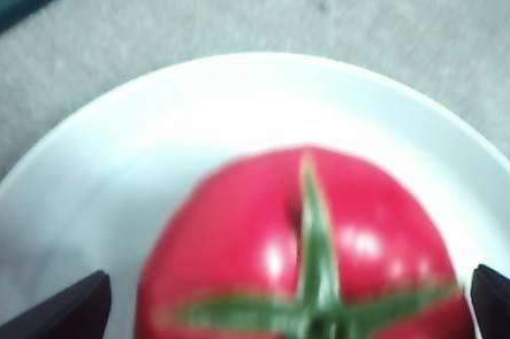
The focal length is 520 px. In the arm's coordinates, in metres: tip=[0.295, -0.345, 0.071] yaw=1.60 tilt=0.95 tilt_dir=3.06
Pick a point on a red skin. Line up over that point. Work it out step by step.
Red skin: at (259, 262)
Where the gripper would land: (297, 282)
Gap right in the picture ≈ -0.011 m
Gap up in the picture ≈ -0.006 m (as if seen from straight overhead; perspective puts the point's pixel above the landing spot)
Picture right, in the arm's axes = (cos(yaw), sin(yaw)) = (cos(1.60), sin(1.60)) = (-0.029, 1.000)
Picture up, in the arm's axes = (-sin(yaw), cos(yaw)) = (-1.000, -0.029)
Move = gap right * picture right + gap up * picture up = -0.011 * (-0.029, 1.000) + (-0.006) * (-1.000, -0.029) = (0.006, -0.011) m
Target = tip + move = (0.295, -0.345) + (0.006, -0.011) = (0.301, -0.356) m
Distance to move = sqrt(0.006^2 + (-0.011)^2) = 0.013 m
Lined up before the move (within 0.02 m)? 0.013 < 0.02, so yes
